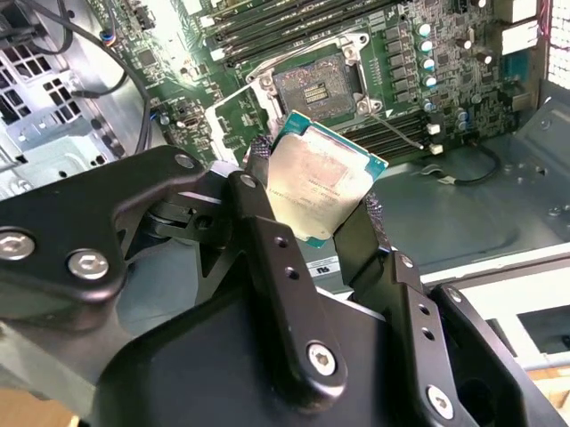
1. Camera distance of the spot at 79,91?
About 12.3 inches
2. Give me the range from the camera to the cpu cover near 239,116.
About 12.3 inches
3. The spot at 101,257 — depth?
About 2.5 inches
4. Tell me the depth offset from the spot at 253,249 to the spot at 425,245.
About 6.5 inches
